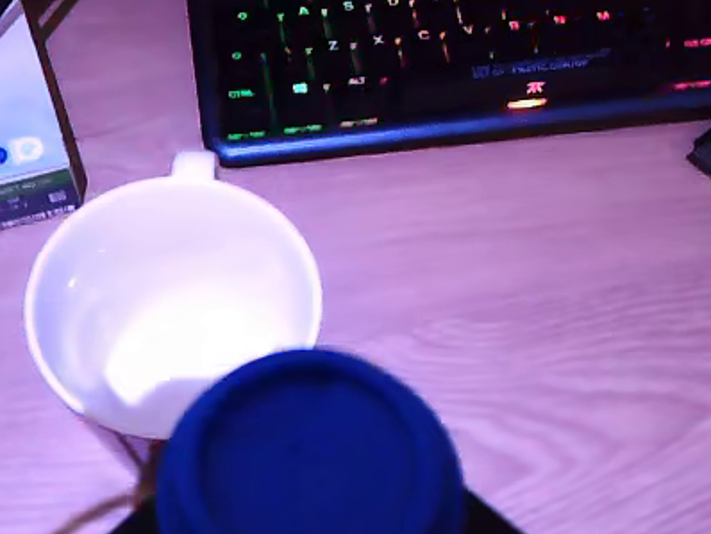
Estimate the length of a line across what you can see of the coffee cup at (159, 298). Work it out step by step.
Actual span ≈ 8.2 cm
Edge pixels: (41, 374), (287, 218)
Apparent span = √((287 − 41)² + (374 − 218)²) = 291 px
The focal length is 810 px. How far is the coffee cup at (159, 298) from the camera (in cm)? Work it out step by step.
Depth = focal length × actual span / apparent span = 810 × 8.2 / 291 = 22.8 cm
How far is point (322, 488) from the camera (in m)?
0.077
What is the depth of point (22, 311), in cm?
30.7
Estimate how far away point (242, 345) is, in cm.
27.7
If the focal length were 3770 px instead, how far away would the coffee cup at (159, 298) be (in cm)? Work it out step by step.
Depth = focal length × actual span / apparent span = 3770 × 8.2 / 291 = 106.2 cm
